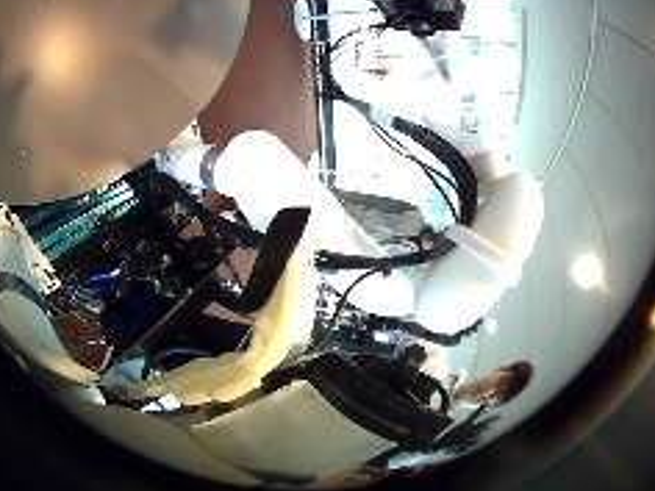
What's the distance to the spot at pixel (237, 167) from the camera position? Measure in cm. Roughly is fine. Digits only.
29
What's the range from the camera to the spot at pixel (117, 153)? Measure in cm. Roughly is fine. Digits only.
22
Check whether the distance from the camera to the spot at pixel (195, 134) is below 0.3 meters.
no
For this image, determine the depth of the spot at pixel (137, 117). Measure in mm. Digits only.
220
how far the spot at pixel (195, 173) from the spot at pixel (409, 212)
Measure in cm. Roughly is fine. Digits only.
118
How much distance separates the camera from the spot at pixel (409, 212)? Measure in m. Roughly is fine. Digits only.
1.28
